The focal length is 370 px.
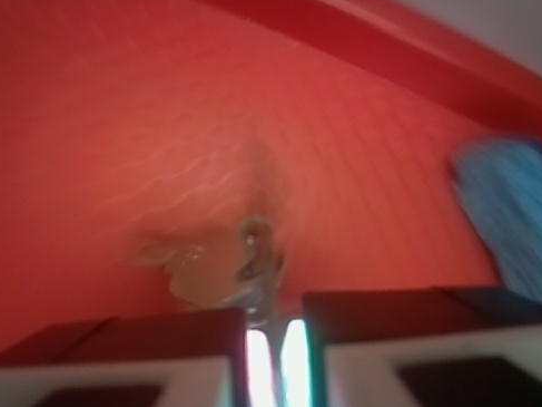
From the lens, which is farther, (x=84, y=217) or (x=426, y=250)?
(x=426, y=250)

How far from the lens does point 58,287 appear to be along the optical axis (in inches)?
4.37

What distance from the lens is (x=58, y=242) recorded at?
0.112 metres

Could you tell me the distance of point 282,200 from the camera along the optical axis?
0.125m

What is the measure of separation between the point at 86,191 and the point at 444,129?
0.425 feet

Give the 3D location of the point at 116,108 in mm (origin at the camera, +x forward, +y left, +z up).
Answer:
(118, 50, 30)

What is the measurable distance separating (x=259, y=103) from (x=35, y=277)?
91mm

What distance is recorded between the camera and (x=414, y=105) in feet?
0.450

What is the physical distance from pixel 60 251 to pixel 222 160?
58 millimetres

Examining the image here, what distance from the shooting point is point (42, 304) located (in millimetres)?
110

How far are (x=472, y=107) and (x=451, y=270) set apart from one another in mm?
63

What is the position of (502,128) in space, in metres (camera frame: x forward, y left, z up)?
(0.142, -0.093, 0.030)

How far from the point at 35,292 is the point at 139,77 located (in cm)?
7.5

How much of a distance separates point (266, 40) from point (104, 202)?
0.077 meters

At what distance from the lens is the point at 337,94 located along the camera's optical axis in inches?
5.18

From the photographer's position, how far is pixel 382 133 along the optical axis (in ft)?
0.439

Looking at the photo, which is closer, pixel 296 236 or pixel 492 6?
pixel 296 236

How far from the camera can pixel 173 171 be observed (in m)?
0.120

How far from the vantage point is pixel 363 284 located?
129 millimetres

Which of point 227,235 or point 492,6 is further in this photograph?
point 492,6

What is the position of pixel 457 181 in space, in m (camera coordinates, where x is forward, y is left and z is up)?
(0.139, -0.072, 0.009)
